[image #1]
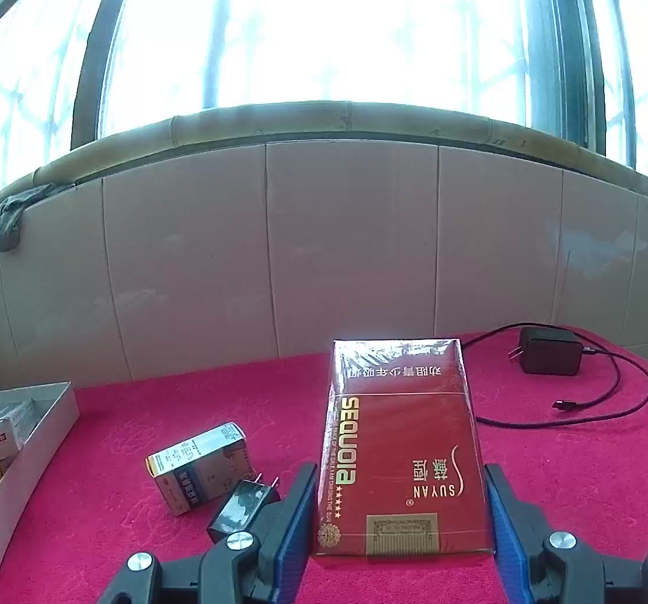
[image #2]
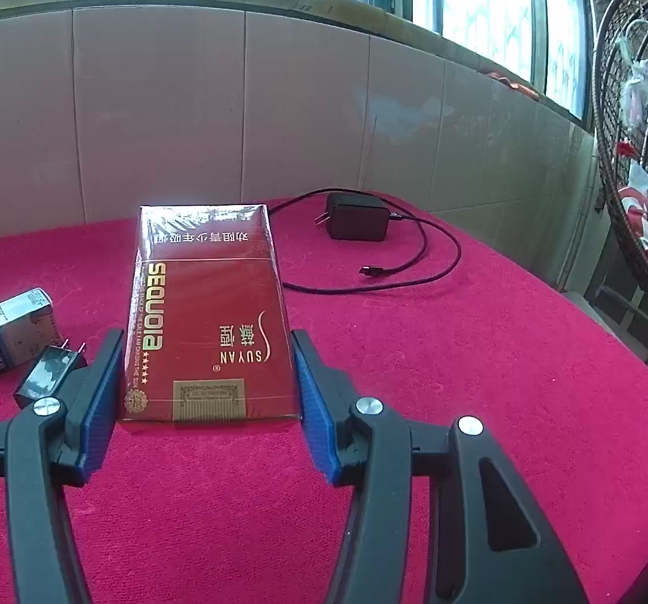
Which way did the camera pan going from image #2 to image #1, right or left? left
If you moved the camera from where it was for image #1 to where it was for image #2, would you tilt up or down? down
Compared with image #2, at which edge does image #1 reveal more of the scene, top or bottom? top
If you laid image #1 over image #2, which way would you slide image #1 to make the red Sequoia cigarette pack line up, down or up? up
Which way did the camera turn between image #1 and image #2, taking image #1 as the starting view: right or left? right
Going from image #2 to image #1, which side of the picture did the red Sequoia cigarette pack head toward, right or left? right
